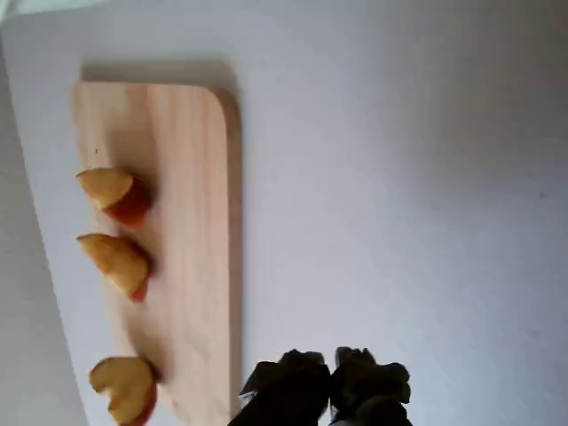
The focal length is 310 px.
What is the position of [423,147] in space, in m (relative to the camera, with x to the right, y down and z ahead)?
(0.051, -0.027, 0.096)

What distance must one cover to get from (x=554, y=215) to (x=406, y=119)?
0.048 m

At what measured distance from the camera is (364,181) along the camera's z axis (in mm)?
111

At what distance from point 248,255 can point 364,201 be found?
2.68 inches

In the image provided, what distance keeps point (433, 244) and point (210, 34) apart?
0.124 metres

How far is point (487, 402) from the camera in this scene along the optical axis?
10.8 centimetres

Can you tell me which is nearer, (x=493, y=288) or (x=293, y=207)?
(x=493, y=288)

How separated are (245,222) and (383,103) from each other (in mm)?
81

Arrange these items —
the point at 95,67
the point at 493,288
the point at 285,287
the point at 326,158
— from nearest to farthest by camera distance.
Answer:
the point at 493,288 → the point at 326,158 → the point at 285,287 → the point at 95,67

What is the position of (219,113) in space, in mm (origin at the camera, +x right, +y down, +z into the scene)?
(-17, -51, 131)

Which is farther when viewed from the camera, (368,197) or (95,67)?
(95,67)

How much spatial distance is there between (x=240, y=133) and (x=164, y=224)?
0.076m

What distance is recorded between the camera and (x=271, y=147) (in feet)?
0.432

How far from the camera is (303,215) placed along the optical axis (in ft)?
0.432

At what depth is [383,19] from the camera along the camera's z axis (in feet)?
0.305

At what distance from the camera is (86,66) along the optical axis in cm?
20.5

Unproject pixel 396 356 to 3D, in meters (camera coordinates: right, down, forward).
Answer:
(0.055, 0.050, 0.125)

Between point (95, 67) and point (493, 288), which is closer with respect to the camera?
point (493, 288)

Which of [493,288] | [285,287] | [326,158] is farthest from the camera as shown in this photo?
[285,287]

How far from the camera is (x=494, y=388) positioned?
105mm

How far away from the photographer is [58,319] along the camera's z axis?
409 millimetres

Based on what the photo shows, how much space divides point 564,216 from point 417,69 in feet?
0.186

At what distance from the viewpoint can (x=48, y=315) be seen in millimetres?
402
